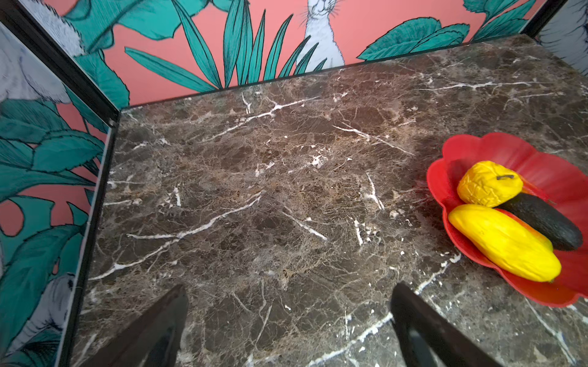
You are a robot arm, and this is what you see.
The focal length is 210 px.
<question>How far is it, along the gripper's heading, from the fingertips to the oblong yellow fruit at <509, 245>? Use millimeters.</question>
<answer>134 millimeters</answer>
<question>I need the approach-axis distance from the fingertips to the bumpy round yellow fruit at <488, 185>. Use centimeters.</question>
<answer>20.1 centimeters</answer>
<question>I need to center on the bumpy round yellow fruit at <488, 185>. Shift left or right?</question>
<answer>right</answer>
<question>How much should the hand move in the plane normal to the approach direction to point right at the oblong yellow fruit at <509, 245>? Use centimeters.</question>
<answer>right by 28.3 centimeters, down by 10.2 centimeters</answer>
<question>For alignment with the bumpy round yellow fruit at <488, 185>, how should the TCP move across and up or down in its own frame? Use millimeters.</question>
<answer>right by 296 millimeters, down by 57 millimeters</answer>
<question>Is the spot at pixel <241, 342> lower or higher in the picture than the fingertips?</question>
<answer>lower</answer>
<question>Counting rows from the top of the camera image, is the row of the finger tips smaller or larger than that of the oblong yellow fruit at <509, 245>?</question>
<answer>larger</answer>
